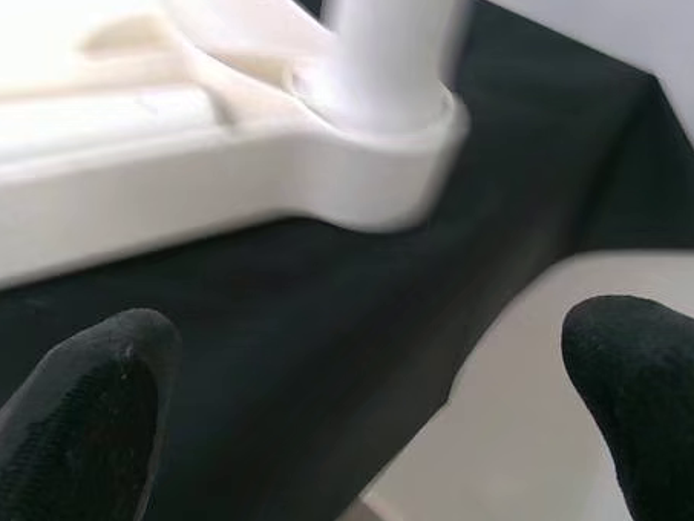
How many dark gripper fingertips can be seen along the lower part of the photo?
There are two gripper fingertips.

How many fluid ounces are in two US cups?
16 fluid ounces

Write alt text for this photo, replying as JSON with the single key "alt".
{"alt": "Two dark gripper fingertips near a white plastic piece with an upright white post, over black material"}

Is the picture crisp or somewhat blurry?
The picture is somewhat blurry.

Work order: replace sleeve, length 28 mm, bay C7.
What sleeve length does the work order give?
The work order gives a sleeve length of 28 mm.

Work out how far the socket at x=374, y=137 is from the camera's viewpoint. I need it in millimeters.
Around 201 mm

